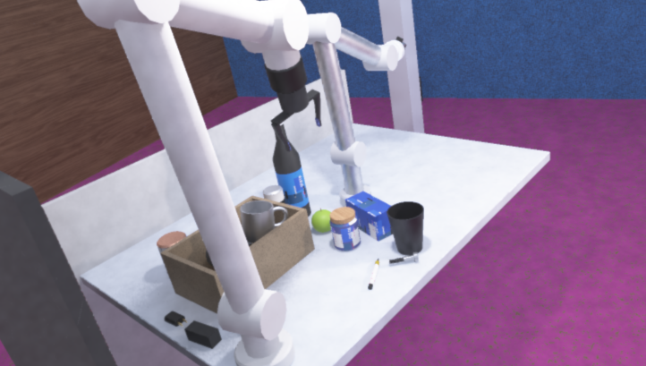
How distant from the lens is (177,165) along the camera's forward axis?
803 mm

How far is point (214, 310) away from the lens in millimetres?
1204

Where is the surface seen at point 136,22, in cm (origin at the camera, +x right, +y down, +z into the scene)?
(-24.2, -20.7, 69.4)

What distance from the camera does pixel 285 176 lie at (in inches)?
57.50

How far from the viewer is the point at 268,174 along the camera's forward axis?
1.849 metres

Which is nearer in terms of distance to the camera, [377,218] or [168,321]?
[168,321]

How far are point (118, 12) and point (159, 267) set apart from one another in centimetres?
88.9

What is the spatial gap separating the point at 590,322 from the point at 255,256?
1.270m

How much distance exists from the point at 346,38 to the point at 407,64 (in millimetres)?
1033

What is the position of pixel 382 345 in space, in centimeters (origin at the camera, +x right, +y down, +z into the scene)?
(21.3, 58.3, 188.5)

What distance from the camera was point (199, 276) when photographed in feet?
3.855

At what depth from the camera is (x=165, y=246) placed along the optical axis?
1.301m

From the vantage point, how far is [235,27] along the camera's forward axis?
0.839 meters

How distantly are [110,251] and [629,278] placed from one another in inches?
71.68

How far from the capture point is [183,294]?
127.6 cm

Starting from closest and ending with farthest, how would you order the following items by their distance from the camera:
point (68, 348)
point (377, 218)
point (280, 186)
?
point (68, 348)
point (377, 218)
point (280, 186)

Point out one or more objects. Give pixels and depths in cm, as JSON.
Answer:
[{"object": "plug", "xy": [174, 319], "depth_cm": 118.9}, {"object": "mug", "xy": [259, 221], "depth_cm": 126.3}, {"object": "box", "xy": [203, 334], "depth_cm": 109.9}, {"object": "jar", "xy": [344, 228], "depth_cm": 130.0}]

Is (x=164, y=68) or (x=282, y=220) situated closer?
(x=164, y=68)
